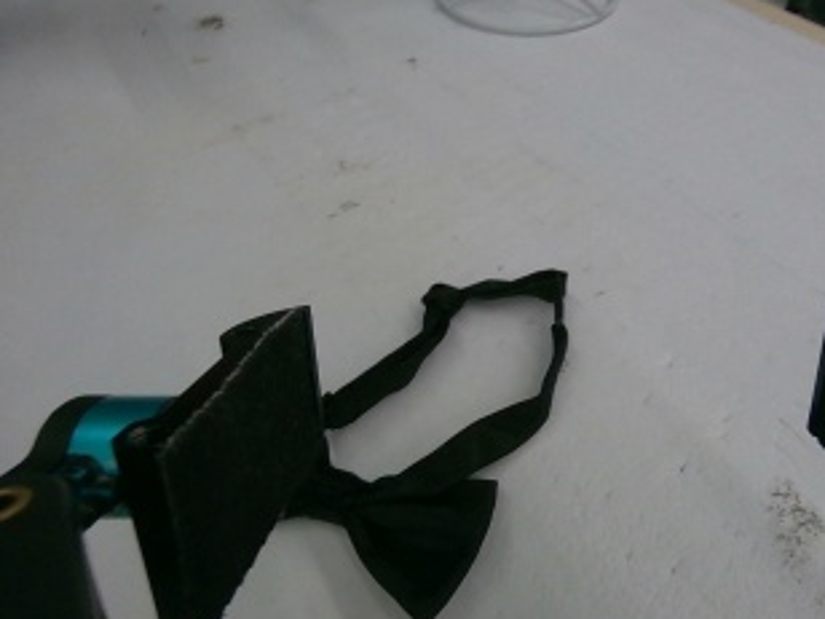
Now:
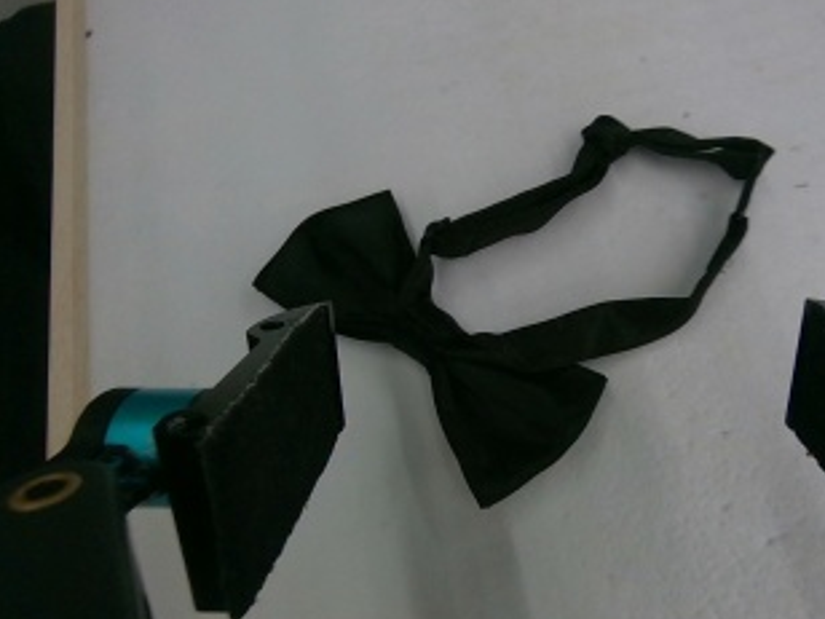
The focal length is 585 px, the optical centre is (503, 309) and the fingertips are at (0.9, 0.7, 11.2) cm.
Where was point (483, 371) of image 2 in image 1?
[391, 507]
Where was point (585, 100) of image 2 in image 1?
[418, 278]
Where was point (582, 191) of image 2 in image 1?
[434, 343]
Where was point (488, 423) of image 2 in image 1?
[407, 549]
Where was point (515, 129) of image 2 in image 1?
[368, 313]
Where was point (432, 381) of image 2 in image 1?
[349, 534]
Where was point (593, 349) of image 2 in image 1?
[479, 461]
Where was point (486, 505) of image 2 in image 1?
out of view
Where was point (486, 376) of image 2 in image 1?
[394, 511]
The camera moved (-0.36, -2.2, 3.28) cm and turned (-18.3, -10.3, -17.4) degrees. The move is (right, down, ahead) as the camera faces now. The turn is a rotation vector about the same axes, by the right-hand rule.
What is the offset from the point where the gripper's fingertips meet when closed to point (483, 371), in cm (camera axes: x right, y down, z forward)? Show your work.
Match in image 1: (391, 507)
Lens distortion: small
Without the rotation = (391, 507) rotated by (18.3, 10.3, 17.4) degrees = (477, 289)
Shift in y = 289 - 371 = -82 px
Pixels from centre = 289 - 309 = -20 px
Depth = (focal length · move down - pixels from centre · move ahead) / shift = (585 · (-2.2) - (-20) · 3.28) / (-82) = (-1287 - (-65.6)) / (-82) = -1221.4 / (-82) = 14.9 cm
Right of the camera = (x - centre x) · depth / focal length = (483 - 503) · 14.9 / 585 = -0.5 cm
Down from the camera = (y - centre y) · depth / focal length = (371 - 309) · 14.9 / 585 = 1.6 cm
From the fingertips = (right, down, depth) - fingertips = (-0.5, 1.6, 14.9) - (0.9, 0.7, 11.2) = (-1.4, 0.9, 3.7) cm
Would closing now pinch that exact spot? no
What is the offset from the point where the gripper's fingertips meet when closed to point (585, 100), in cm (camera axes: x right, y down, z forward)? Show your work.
Match in image 1: (418, 278)
Lens distortion: small
Without the rotation = (418, 278) rotated by (18.3, 10.3, 17.4) degrees = (564, 74)
Shift in y = 74 - 100 = -26 px
Pixels from centre = 74 - 309 = -235 px
Depth = (focal length · move down - pixels from centre · move ahead) / shift = (585 · (-2.2) - (-235) · 3.28) / (-26) = (-1287 - (-770.8)) / (-26) = -516.2 / (-26) = 19.9 cm
Right of the camera = (x - centre x) · depth / focal length = (585 - 503) · 19.9 / 585 = 2.8 cm
Down from the camera = (y - centre y) · depth / focal length = (100 - 309) · 19.9 / 585 = -7.1 cm
From the fingertips = (right, down, depth) - fingertips = (2.8, -7.1, 19.9) - (0.9, 0.7, 11.2) = (1.9, -7.8, 8.7) cm
Would closing now pinch that exact spot? no
